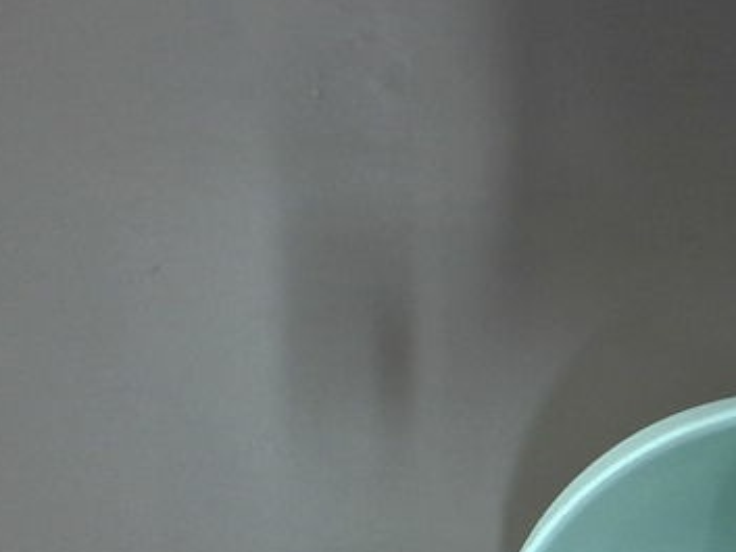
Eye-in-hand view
Measured from the camera, the spot at pixel (401, 455) is 24.0 cm away.
Measured from the camera, the spot at pixel (551, 444) is 23.5 cm away.
Measured from the camera, the spot at pixel (691, 28) is 21.7 cm away.
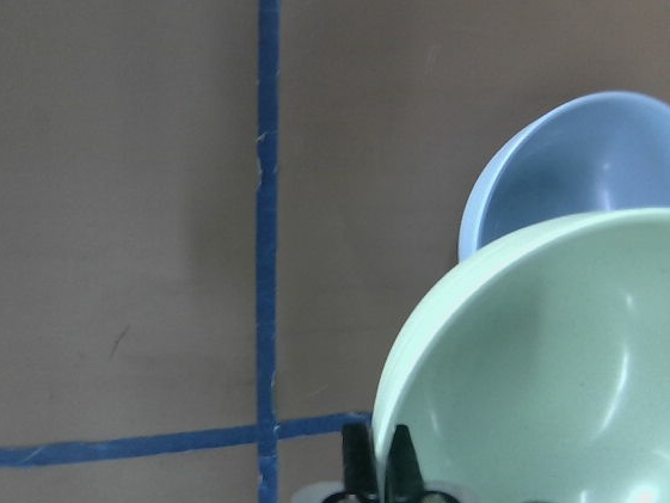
Measured from the camera, the spot at pixel (512, 311) is 17.3 cm away.
Measured from the camera, the spot at pixel (554, 226) is 15.5 cm away.
Measured from the camera, the spot at pixel (374, 38) is 27.4 cm away.
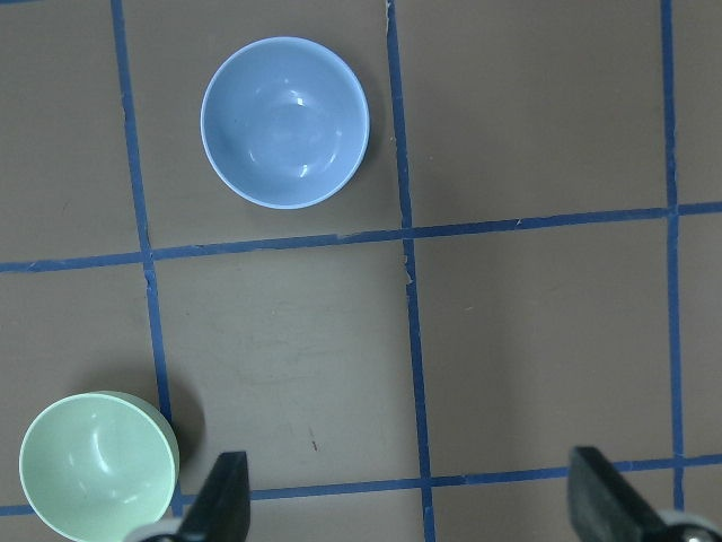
Measured from the camera, the spot at pixel (605, 276) is 48.1 cm away.
Measured from the camera, the spot at pixel (565, 238) is 47.9 cm away.
Measured from the camera, the spot at pixel (111, 160) is 47.9 cm away.
